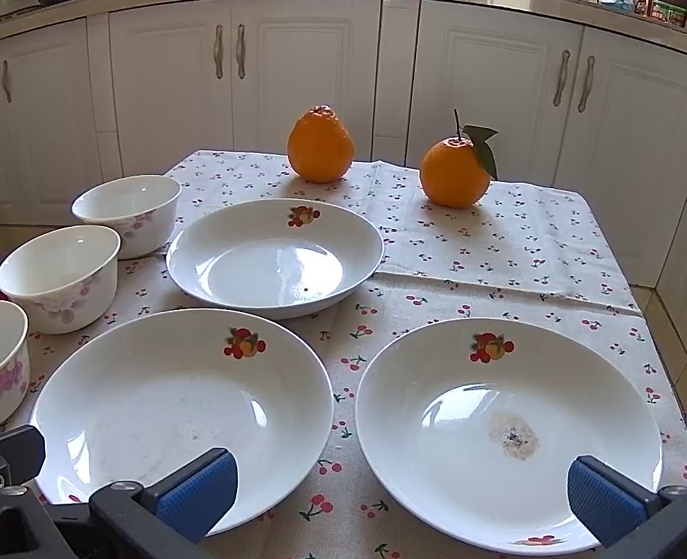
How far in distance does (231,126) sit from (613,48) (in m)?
0.957

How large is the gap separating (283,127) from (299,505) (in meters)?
1.149

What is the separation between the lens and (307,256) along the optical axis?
0.459m

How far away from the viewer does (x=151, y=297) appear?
41.4 cm

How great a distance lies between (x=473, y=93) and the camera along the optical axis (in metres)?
1.134

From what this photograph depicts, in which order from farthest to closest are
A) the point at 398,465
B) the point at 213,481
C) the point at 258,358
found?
the point at 258,358 → the point at 398,465 → the point at 213,481

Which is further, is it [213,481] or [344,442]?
[344,442]

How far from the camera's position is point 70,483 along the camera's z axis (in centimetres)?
23.2

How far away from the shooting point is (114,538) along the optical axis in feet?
0.240

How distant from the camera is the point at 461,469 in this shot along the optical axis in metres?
0.269

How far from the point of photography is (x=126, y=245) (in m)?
0.438

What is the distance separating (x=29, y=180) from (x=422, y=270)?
62.02 inches

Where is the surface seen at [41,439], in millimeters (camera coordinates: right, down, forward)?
(-108, 52, 153)

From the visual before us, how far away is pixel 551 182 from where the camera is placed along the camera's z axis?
3.936 feet

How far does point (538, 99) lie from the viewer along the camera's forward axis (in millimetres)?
1106

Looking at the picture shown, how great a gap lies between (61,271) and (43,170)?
52.91 inches

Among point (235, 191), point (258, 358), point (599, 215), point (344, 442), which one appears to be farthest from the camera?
point (599, 215)

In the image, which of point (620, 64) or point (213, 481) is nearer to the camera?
point (213, 481)

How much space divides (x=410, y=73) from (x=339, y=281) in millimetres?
880

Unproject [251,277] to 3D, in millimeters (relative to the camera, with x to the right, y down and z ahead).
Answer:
(-78, -3, 433)

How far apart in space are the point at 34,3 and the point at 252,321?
1.591 meters

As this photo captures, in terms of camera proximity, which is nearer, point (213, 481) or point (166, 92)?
point (213, 481)

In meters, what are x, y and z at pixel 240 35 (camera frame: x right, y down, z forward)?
(-0.264, -0.604, 1.160)
